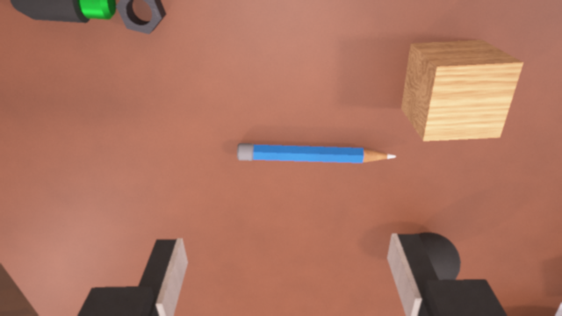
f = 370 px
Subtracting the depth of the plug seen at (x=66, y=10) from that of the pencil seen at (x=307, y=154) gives six centimetres.
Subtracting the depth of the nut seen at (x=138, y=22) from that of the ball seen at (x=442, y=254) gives six centimetres.
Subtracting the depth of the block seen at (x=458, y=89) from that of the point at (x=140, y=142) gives six centimetres.
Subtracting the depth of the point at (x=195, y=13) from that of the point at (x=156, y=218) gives eight centimetres.
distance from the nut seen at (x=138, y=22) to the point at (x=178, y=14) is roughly two centimetres
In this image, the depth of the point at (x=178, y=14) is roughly nineteen centimetres.
